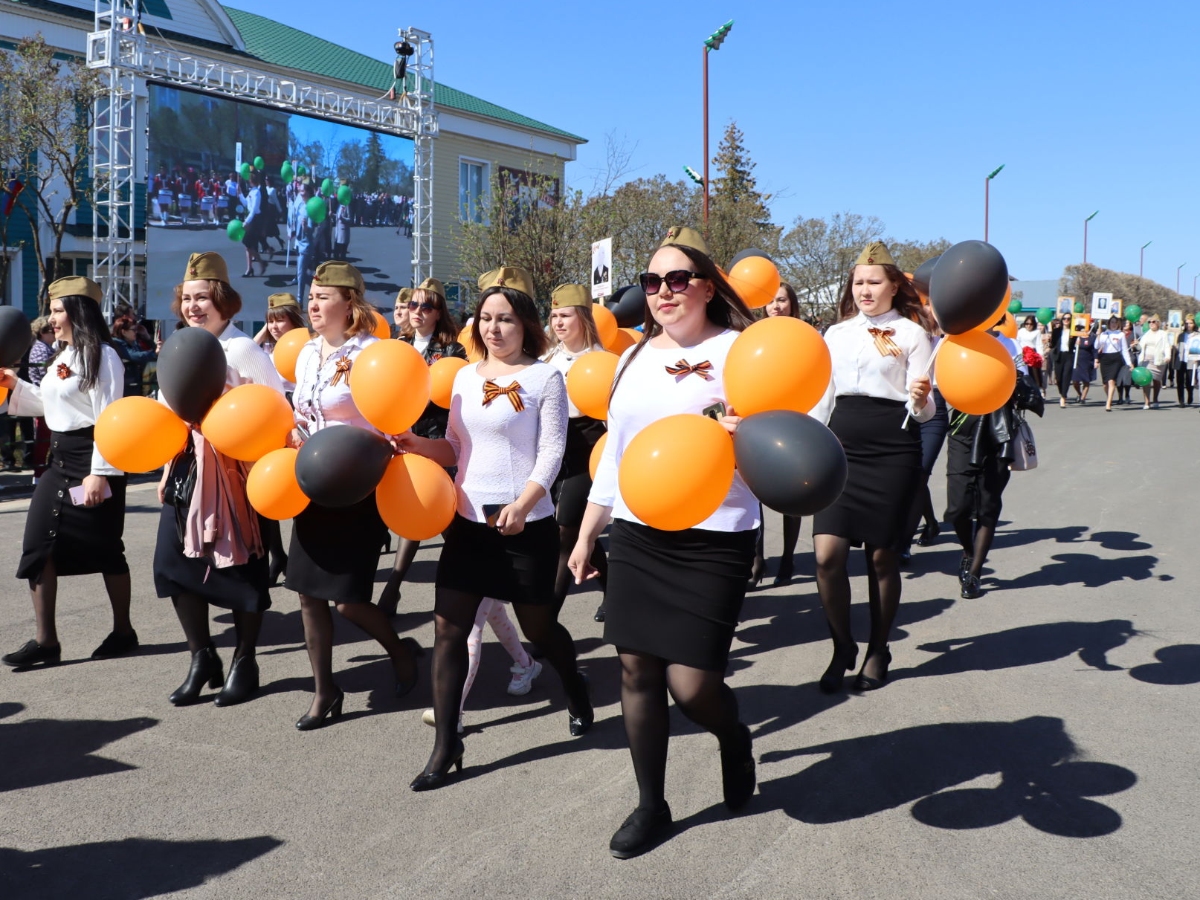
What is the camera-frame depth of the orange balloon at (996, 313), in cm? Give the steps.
Opposite edges: (1010, 281), (974, 329)
Real span parallel to the image plane ≈ 27.0 cm
Span in the image = √((1010 − 974)² + (329 − 281)²) = 60 px
Focal length ≈ 1070 px
Depth = focal length × real span ÷ span in the image = 1070 × 27.0 ÷ 60 = 481.5 cm
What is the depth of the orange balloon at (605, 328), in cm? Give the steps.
Opposite edges: (595, 303), (609, 349)
Real span parallel to the image plane ≈ 33.5 cm
Span in the image = √((609 − 595)² + (349 − 303)²) = 48 px
Depth = focal length × real span ÷ span in the image = 1070 × 33.5 ÷ 48 = 746.8 cm
